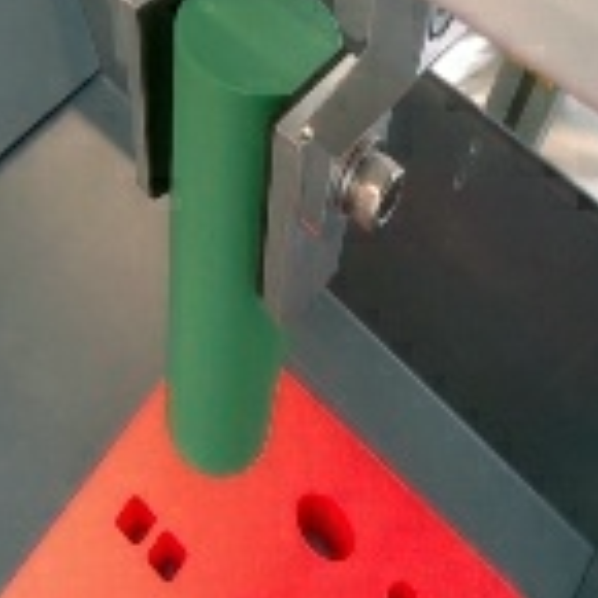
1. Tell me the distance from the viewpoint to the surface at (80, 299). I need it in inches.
18.8 inches.
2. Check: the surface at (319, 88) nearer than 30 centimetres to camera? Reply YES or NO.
YES
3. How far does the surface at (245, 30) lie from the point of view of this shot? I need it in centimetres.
Around 12.5 centimetres.
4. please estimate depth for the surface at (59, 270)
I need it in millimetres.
484 millimetres.
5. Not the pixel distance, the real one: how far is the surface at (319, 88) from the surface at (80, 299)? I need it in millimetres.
I'd say 399 millimetres.
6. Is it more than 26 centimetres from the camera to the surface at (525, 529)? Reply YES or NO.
YES
